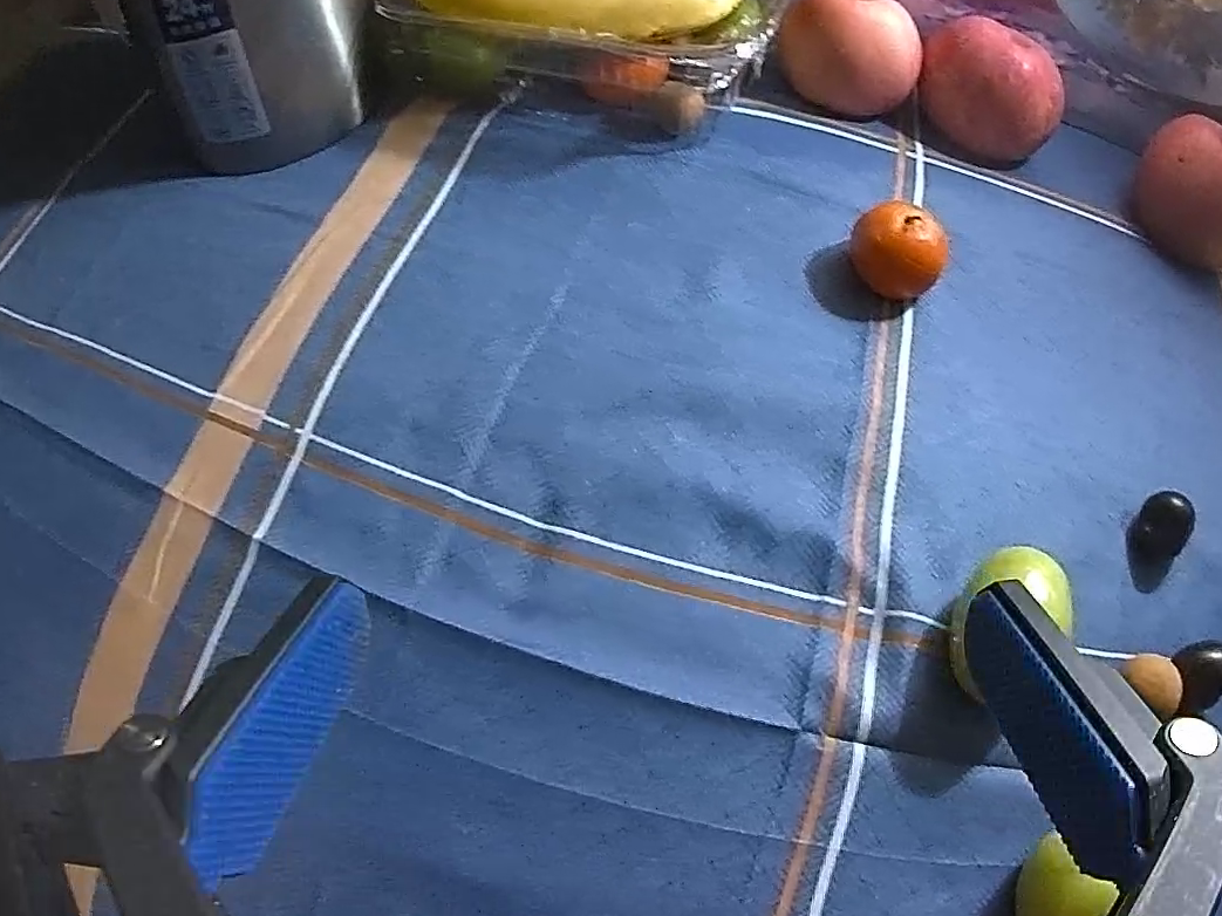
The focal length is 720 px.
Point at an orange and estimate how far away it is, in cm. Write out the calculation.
Position in the image: (898, 245)
Edges: (863, 214), (933, 283)
Size in pixels = √((933 − 863)² + (283 − 214)²) = 98 px
Actual size ≈ 3.9 cm
Distance from the camera = focal length × actual size ÷ size in pixels = 720 × 3.9 ÷ 98 = 28.7 cm
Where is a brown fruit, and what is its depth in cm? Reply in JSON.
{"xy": [1197, 186], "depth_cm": 27.9}
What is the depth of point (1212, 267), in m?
0.30
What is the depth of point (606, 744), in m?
0.19
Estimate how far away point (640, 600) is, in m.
0.21
